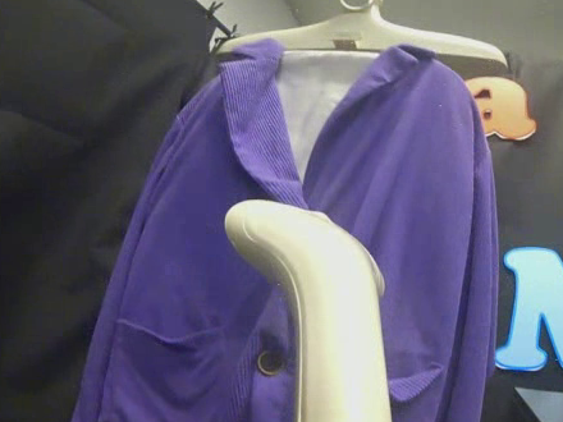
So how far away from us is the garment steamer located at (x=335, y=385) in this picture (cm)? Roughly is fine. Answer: 11 centimeters
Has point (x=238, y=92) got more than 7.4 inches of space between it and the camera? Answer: yes
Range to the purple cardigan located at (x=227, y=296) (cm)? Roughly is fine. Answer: 37 centimeters
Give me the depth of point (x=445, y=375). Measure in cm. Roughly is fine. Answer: 30 centimeters
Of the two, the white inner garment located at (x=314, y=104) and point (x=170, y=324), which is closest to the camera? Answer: point (x=170, y=324)
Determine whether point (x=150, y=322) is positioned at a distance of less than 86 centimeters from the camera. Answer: yes
